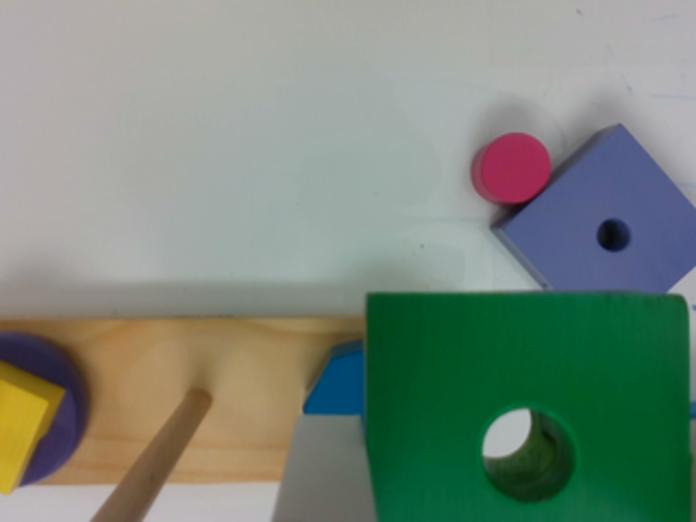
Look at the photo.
How far does the point at (462, 496) lie from the point of view of this shot (millimeters)? Roughly is fine.
Maybe 109 millimetres.
Range to the point at (623, 418) (millimeters)? Roughly is fine.
It's roughly 110 millimetres from the lens.
What's the depth of the point at (214, 301) in this frame (millimeters)? Roughly is fine.
Close to 365 millimetres.
Range to the point at (429, 46) (millimeters)? Roughly is fine.
Roughly 360 millimetres from the viewpoint.
Looking at this photo, what's the depth of the point at (416, 57) (millimeters)? Roughly is fine.
The point at (416, 57) sits about 361 millimetres away.
If you measured from the camera, would the point at (386, 423) or the point at (46, 185) be closer?
The point at (386, 423) is nearer.
What is the distance between the point at (386, 423) and the point at (623, 418), measured point to point (millimeters)? Roughly is fine.
Straight line: 39 millimetres.
